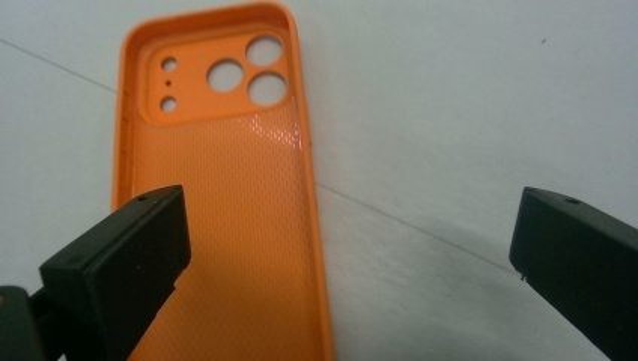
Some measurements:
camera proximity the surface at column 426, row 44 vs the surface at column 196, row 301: surface at column 196, row 301
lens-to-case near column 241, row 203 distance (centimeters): 12.7
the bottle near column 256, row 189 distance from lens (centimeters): bottle not found
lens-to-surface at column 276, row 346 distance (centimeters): 11.2
